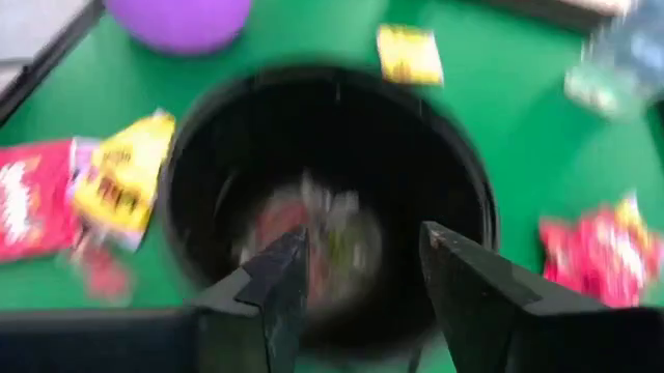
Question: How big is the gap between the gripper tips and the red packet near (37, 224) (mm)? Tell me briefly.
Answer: 264 mm, roughly.

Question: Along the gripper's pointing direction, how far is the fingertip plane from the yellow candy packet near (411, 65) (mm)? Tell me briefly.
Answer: 344 mm from the fingertips.

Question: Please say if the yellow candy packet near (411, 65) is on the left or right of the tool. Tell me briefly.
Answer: My answer: right.

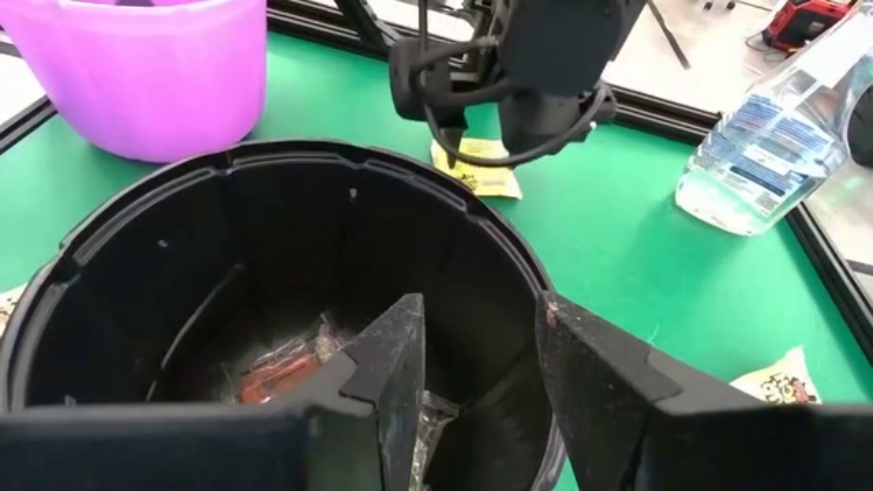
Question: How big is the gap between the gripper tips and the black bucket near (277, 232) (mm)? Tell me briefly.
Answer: 136 mm, roughly.

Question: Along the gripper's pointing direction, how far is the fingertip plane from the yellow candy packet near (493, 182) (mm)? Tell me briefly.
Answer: 316 mm from the fingertips.

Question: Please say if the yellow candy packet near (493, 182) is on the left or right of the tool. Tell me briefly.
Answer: My answer: right.

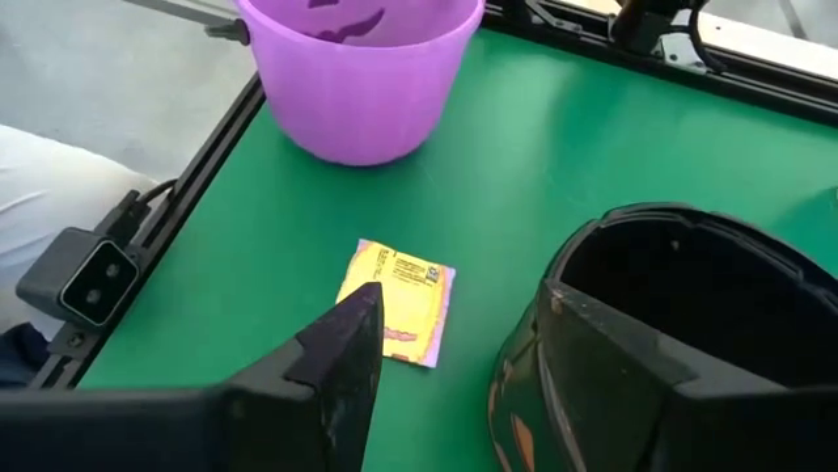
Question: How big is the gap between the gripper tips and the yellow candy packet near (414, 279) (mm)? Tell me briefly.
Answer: 206 mm, roughly.

